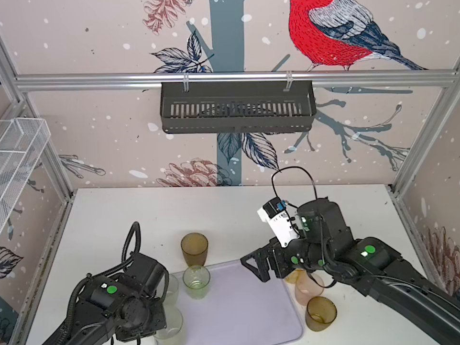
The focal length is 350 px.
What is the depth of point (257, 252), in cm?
65.3
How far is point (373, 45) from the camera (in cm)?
90.6
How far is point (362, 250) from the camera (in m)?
0.544
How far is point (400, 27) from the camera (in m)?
0.873
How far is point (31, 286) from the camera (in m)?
1.041
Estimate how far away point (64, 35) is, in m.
0.894
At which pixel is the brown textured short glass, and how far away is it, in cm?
(320, 312), 89.9 cm
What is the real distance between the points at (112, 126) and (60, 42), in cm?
26.0
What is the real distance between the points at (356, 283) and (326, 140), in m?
0.710
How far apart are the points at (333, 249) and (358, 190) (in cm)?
73.8
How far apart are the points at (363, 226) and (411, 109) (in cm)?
37.7
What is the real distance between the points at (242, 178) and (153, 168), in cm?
31.5
